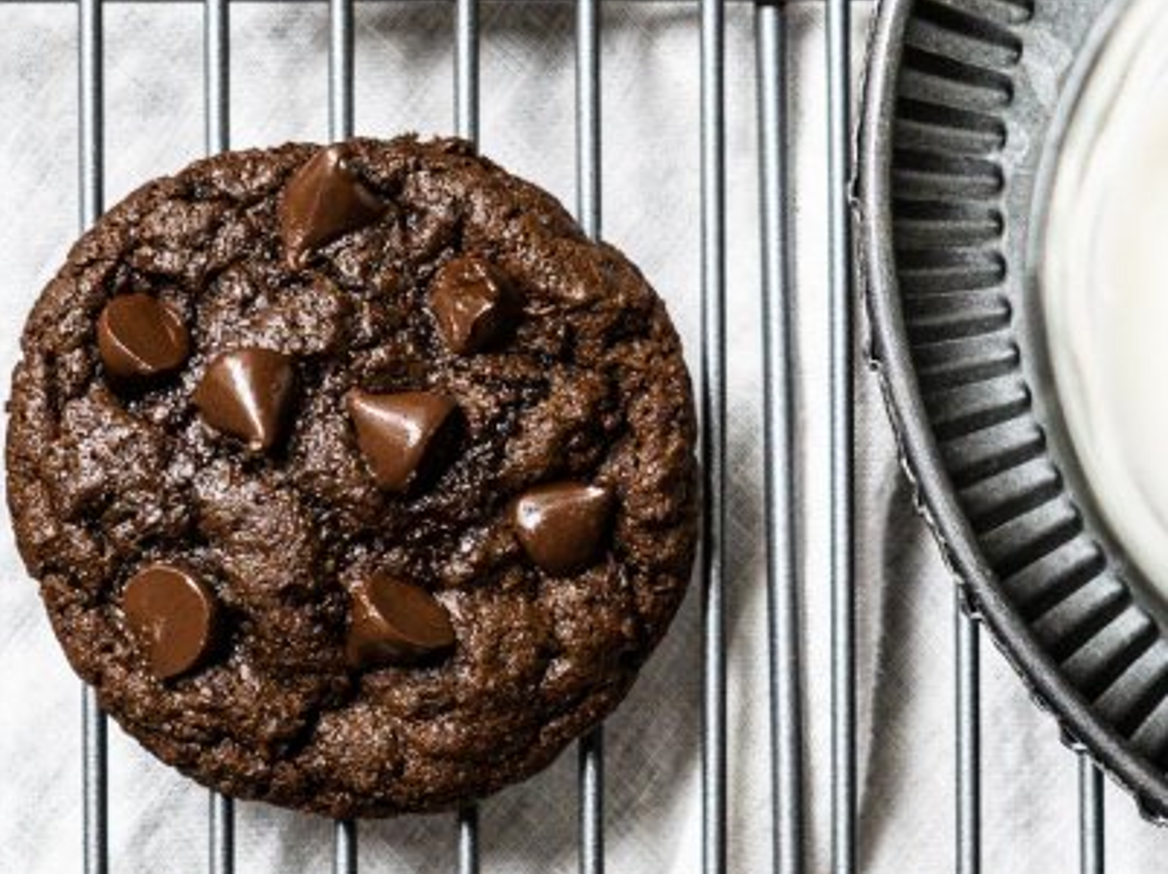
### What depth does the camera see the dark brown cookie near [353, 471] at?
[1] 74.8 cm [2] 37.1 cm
[2] 37.1 cm

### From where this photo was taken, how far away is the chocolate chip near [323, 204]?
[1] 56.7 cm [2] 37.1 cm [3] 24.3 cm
[2] 37.1 cm

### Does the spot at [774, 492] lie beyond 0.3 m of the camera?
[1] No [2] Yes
[2] Yes

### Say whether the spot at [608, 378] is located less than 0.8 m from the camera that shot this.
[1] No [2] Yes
[2] Yes

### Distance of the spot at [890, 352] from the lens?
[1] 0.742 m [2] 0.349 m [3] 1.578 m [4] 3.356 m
[2] 0.349 m

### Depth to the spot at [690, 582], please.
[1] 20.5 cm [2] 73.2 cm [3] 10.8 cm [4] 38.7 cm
[4] 38.7 cm

